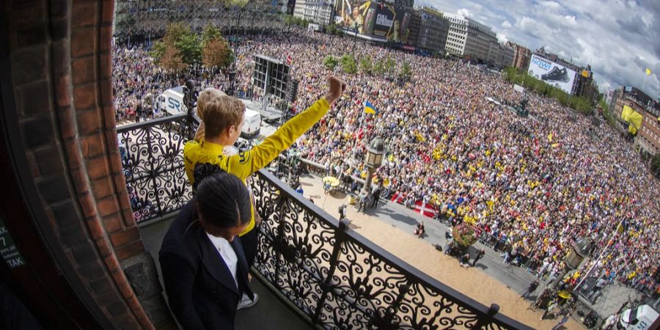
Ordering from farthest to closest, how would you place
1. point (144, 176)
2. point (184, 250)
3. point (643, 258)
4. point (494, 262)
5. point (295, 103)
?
point (295, 103) → point (643, 258) → point (494, 262) → point (144, 176) → point (184, 250)

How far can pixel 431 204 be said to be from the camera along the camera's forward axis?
1712cm

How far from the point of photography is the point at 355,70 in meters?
44.5

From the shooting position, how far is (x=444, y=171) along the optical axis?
793 inches

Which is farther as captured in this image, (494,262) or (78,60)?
(494,262)

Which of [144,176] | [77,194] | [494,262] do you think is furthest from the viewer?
[494,262]

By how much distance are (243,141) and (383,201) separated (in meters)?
8.40

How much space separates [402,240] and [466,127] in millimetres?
17001

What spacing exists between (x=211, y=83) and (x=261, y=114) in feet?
20.8

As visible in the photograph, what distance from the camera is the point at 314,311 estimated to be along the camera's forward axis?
11.7 feet

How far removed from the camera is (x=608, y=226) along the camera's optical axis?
19.7 m

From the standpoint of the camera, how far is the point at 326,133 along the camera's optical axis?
72.4 feet

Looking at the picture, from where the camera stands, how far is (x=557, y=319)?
11.6 metres

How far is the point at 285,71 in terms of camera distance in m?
19.5

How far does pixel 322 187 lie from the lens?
16688 mm

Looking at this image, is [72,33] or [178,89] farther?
[178,89]

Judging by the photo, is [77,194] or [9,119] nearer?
[9,119]

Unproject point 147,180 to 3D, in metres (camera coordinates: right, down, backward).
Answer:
(-2.52, 0.22, -4.54)

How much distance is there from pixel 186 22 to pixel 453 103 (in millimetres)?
39855

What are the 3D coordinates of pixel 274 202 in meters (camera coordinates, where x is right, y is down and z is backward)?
(-0.57, 0.39, -3.38)

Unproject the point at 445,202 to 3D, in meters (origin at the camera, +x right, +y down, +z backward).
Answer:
(5.88, 1.92, -16.78)

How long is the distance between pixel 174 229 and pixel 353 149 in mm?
16656

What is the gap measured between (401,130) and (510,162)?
7.79 meters
